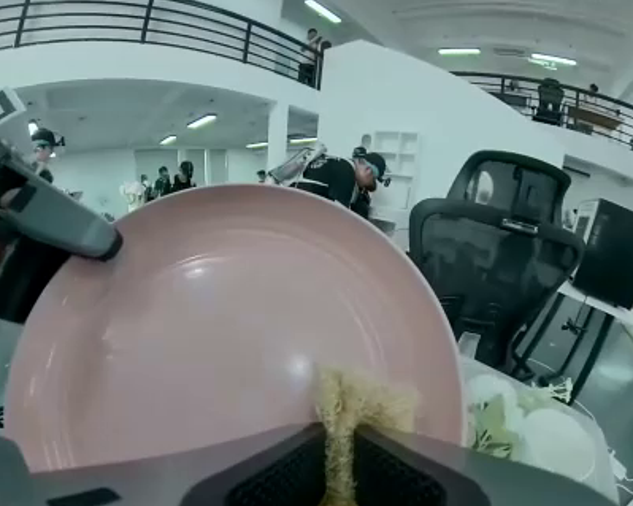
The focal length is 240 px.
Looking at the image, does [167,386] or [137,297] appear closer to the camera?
[167,386]

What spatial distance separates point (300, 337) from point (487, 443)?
0.778 feet

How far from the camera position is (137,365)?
0.127 m

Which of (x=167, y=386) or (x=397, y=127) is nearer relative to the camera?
(x=167, y=386)

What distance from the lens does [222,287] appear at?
157mm

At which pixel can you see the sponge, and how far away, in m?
(346, 411), 0.090 m

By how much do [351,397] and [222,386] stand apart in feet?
0.267

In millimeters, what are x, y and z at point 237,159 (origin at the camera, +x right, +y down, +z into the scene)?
(-1834, -2207, 5531)

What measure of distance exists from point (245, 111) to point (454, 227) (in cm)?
460.3

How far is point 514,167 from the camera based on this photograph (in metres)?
0.457

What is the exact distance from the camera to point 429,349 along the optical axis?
0.120 meters

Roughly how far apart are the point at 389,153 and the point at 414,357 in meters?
3.777

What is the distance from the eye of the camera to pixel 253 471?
0.051 m

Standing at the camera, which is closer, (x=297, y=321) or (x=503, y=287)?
(x=297, y=321)

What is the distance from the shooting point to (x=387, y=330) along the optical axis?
0.431 feet

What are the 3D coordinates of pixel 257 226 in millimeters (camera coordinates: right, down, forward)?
(-41, -20, 172)

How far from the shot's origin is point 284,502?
0.186 ft

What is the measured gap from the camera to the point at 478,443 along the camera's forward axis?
167mm
